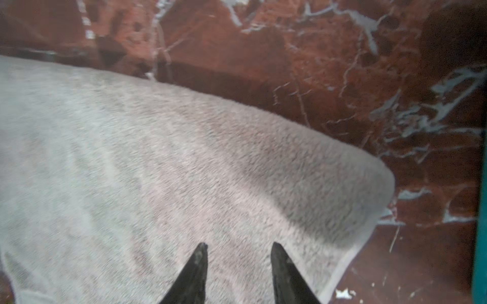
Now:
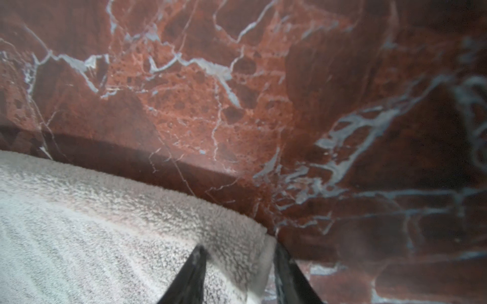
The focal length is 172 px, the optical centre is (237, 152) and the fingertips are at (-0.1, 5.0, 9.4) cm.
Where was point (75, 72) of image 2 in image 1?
[222, 5]
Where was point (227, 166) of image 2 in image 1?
[349, 102]
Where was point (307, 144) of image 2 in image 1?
[424, 88]
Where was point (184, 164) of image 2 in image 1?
[309, 98]
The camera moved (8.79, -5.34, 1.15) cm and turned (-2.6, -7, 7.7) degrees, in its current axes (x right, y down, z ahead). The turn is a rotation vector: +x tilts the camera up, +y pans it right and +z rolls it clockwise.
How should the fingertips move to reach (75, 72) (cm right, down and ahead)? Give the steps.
In image 1: (222, 5)
Lens distortion: small
With the camera's turn undone = (222, 5) rotated by (2.6, 7, -7.7) degrees = (222, -5)
Shift in x = 222 − 75 = 147 px
Pixels from centre = 222 − 237 = -15 px
Depth = (focal length × move right − pixels from centre × move ahead) ÷ shift = (172 × 8.79 − (-15) × 1.15) ÷ 147 = (1511.88 − (-17.25)) ÷ 147 = 1529.13 ÷ 147 = 10.4 cm
Right of the camera ≈ -9.8 cm
Down from the camera ≈ -4.6 cm
From the fingertips = (right, down, depth) − fingertips = (-9.8, -4.6, 10.4) − (-0.1, 5.0, 9.4) = (-9.7, -9.6, 1.0) cm
Between the fingers? no
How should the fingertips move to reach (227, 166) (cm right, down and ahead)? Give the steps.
In image 1: (349, 102)
Lens distortion: small
With the camera's turn undone = (349, 102) rotated by (2.6, 7, -7.7) degrees = (374, 71)
Shift in x = 374 − 227 = 147 px
Pixels from centre = 374 − 237 = 137 px
Depth = (focal length × move right − pixels from centre × move ahead) ÷ shift = (172 × 8.79 − 137 × 1.15) ÷ 147 = (1511.88 − 157.55) ÷ 147 = 1354.33 ÷ 147 = 9.2 cm
Right of the camera = (x − centre x) × depth ÷ focal length = (227 − 237) × 9.2 ÷ 172 = -0.5 cm
Down from the camera = (y − centre y) × depth ÷ focal length = (166 − 152) × 9.2 ÷ 172 = 0.7 cm
From the fingertips = (right, down, depth) − fingertips = (-0.5, 0.7, 9.2) − (-0.1, 5.0, 9.4) = (-0.4, -4.3, -0.2) cm
Between the fingers? no
